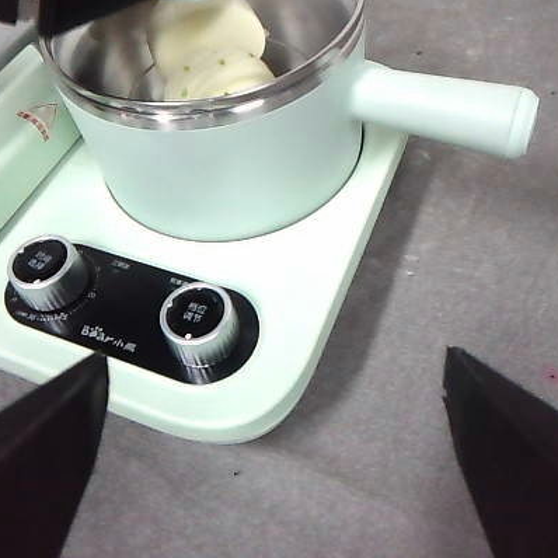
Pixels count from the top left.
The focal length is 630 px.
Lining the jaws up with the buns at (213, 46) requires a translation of 3.2cm to the left and 3.6cm up.
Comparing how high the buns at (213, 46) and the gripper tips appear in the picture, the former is higher.
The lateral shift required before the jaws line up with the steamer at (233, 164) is 1.9cm to the left.
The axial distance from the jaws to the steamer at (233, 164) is 16.9cm.
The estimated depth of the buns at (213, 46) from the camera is 33.2cm.
